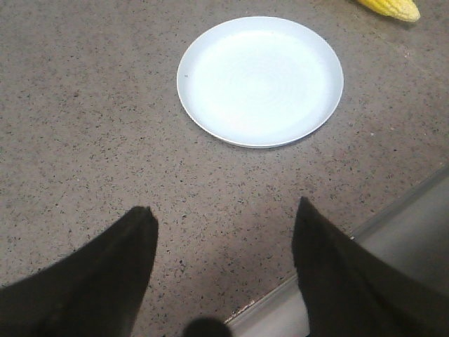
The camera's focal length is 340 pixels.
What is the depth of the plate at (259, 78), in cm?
37.5
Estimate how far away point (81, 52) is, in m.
0.439
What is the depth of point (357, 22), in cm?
44.1
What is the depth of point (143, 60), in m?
0.427
